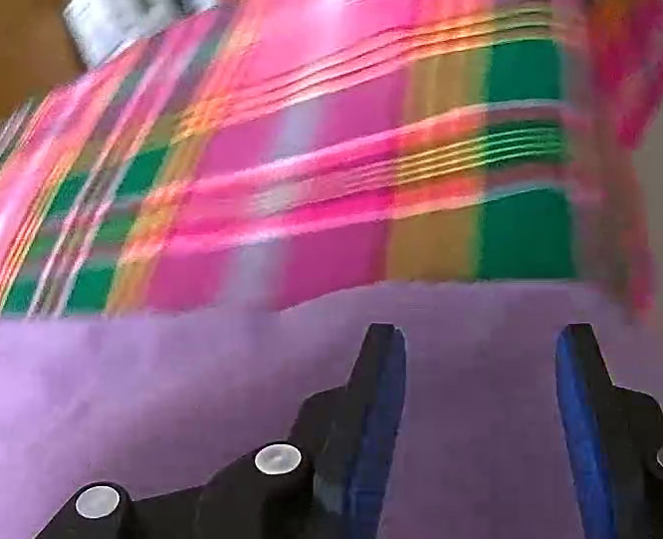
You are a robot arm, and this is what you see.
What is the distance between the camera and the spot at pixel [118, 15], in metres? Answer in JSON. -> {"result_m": 1.38}
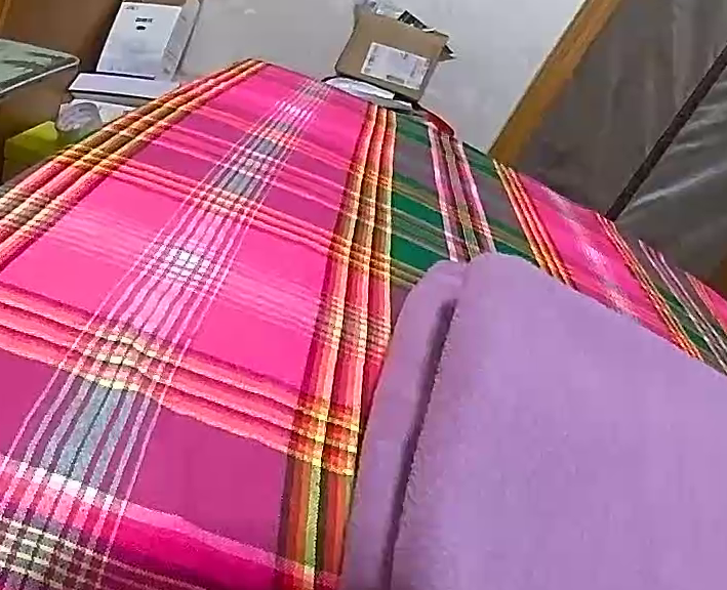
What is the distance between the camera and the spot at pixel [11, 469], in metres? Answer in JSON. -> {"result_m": 0.13}
